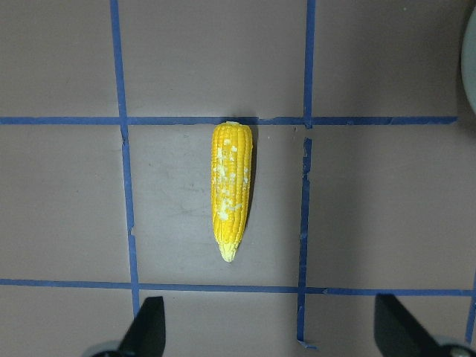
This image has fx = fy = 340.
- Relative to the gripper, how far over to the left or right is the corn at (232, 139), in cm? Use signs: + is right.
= -2.1
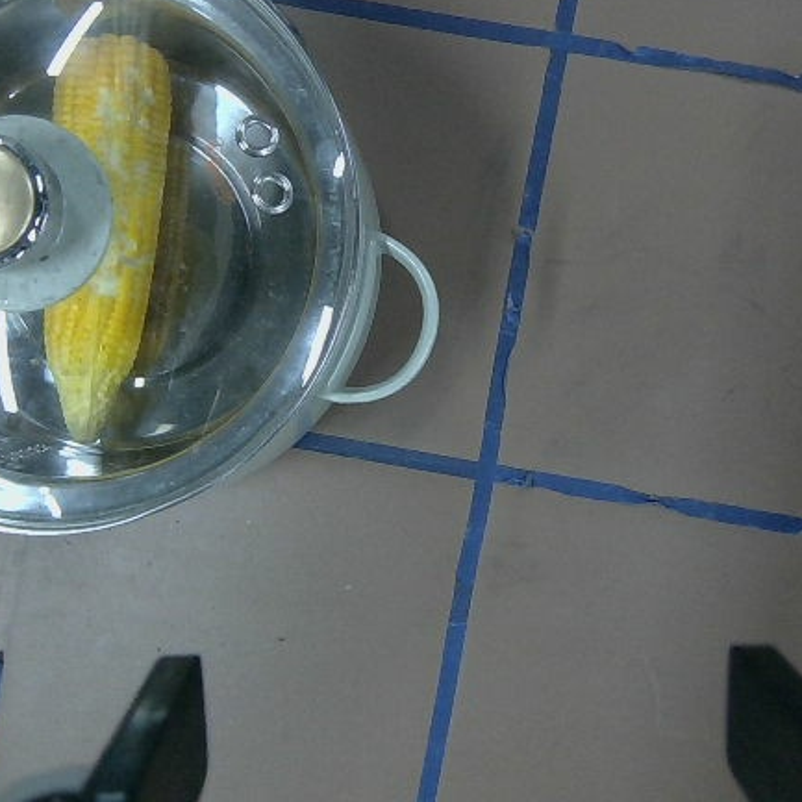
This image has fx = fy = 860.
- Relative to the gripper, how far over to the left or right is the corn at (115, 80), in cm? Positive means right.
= -13.7
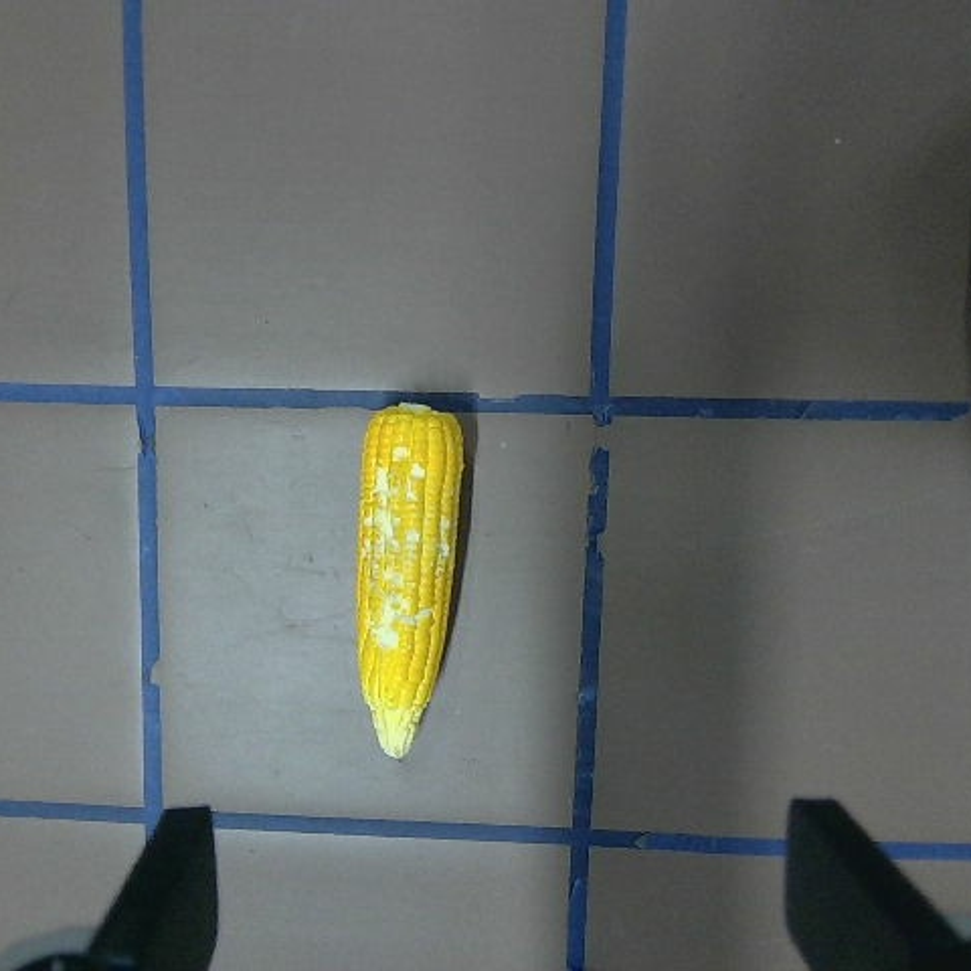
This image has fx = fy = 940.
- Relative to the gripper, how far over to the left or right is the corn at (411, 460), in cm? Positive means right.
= -1.7
